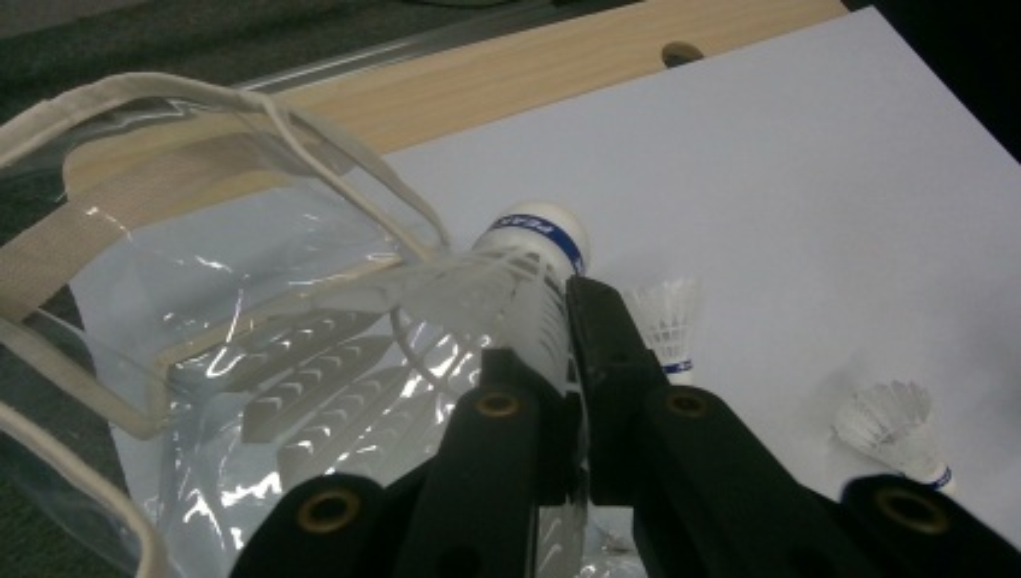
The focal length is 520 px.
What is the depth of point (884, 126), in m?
0.511
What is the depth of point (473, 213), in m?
0.403
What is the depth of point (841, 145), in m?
0.493
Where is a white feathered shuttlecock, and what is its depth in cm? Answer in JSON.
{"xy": [884, 420], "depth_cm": 38.5}
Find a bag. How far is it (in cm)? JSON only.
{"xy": [201, 208], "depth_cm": 36.8}
